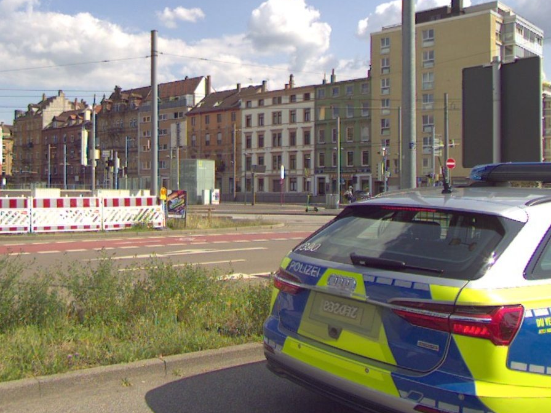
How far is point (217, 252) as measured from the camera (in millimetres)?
12997

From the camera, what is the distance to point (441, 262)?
12.1 feet

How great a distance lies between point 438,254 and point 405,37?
563cm

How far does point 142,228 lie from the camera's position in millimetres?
17892

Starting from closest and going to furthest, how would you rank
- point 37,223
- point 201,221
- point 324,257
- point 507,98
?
point 324,257
point 507,98
point 37,223
point 201,221

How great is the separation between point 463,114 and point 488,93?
603 millimetres

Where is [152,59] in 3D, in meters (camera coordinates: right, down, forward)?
(-4.62, -5.33, 22.21)

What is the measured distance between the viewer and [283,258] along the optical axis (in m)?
3.88

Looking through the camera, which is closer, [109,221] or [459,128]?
[459,128]

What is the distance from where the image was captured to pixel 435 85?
83.1 m

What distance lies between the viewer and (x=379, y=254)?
374cm

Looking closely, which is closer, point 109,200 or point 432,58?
point 109,200

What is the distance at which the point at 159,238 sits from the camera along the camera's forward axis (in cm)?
1541

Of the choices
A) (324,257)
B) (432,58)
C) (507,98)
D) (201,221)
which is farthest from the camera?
(432,58)

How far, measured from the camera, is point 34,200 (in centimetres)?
1612

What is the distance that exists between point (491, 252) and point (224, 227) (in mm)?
16212

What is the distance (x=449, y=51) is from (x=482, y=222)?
83145 millimetres

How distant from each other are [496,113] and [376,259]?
295 inches

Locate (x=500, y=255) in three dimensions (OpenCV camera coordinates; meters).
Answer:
(1.11, 0.24, 3.35)

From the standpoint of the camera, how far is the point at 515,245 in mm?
3399

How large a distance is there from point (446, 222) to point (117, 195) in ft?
49.9

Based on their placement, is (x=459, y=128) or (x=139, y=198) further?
(x=139, y=198)

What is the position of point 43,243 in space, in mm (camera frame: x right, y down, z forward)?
(-5435, 848, 13546)
